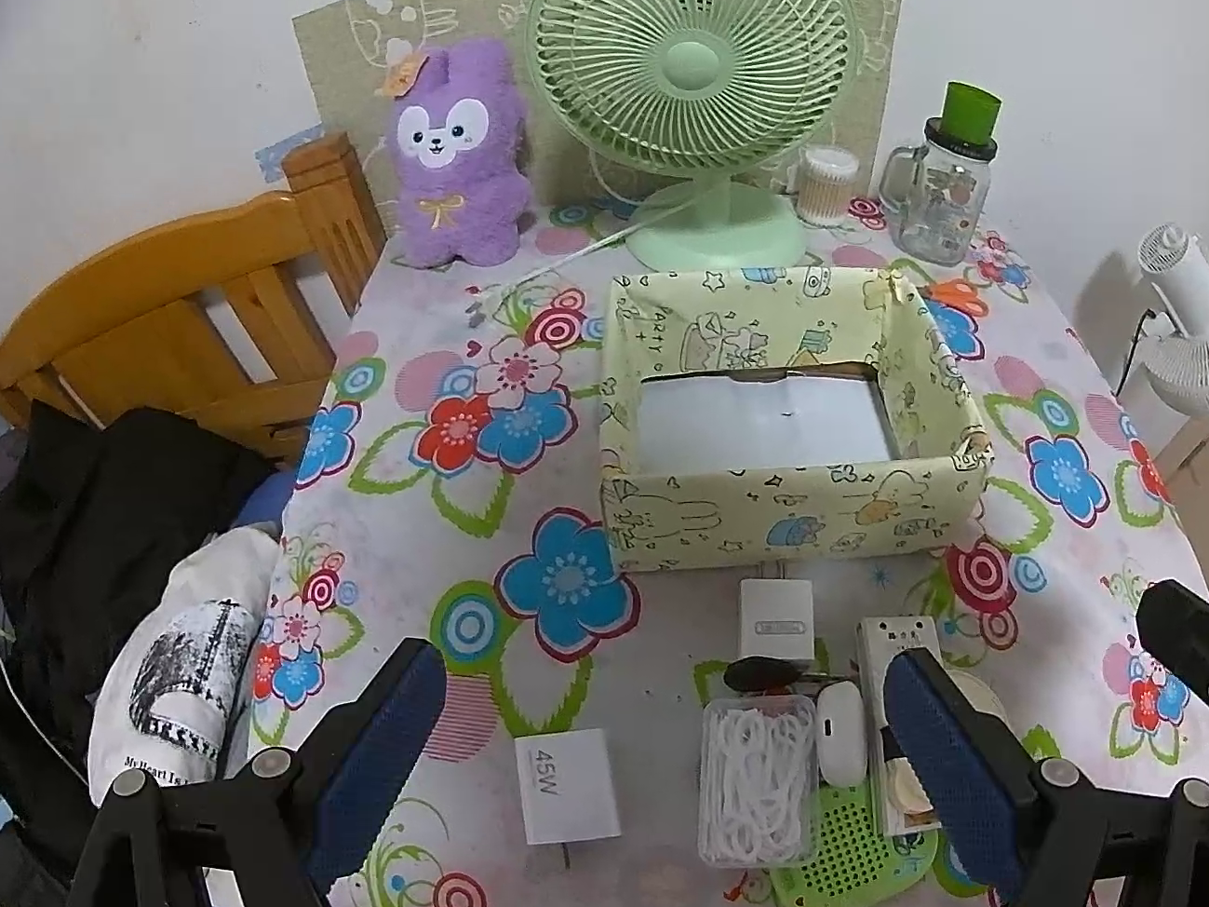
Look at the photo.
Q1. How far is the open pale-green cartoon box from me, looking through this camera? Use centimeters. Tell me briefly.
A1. It's roughly 27.2 centimeters from the lens.

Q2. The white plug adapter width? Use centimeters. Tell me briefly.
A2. I'd put it at 4.1 centimeters.

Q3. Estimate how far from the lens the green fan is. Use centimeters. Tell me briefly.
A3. Approximately 28.1 centimeters.

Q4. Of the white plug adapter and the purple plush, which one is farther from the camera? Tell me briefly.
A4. My answer is the purple plush.

